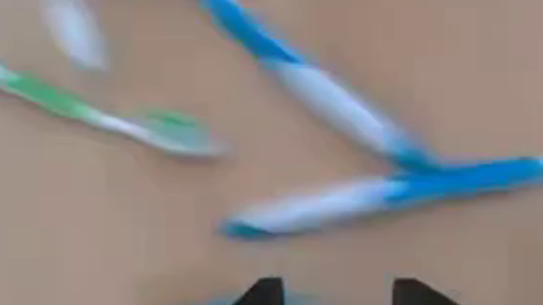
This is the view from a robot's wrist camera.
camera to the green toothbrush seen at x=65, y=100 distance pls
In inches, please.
11.1

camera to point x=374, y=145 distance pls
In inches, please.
9.2

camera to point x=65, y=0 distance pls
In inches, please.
11.6

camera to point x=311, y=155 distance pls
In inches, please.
9.5

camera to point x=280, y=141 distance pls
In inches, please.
9.7

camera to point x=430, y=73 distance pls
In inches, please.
9.1

